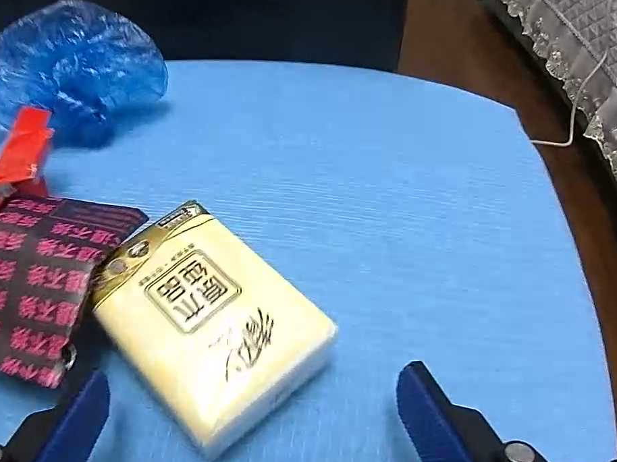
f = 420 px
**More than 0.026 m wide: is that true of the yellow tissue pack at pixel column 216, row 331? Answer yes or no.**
Yes.

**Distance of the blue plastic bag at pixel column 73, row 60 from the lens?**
18.7 cm.

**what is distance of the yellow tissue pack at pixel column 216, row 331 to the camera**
11.5 cm.

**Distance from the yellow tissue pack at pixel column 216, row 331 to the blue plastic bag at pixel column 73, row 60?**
16.8 cm.

